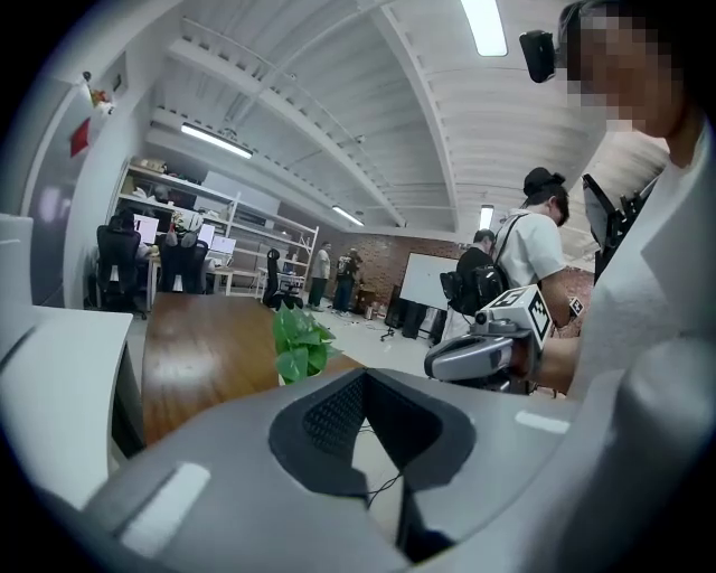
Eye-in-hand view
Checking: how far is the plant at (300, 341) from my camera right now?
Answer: Roughly 28.4 cm.
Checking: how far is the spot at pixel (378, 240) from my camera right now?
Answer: Roughly 474.4 cm.
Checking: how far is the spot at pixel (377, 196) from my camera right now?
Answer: Roughly 313.3 cm.
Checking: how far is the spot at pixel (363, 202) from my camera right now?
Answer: Roughly 396.6 cm.
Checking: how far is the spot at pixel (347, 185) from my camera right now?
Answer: Roughly 329.5 cm.
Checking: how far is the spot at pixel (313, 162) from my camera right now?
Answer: Roughly 264.9 cm.
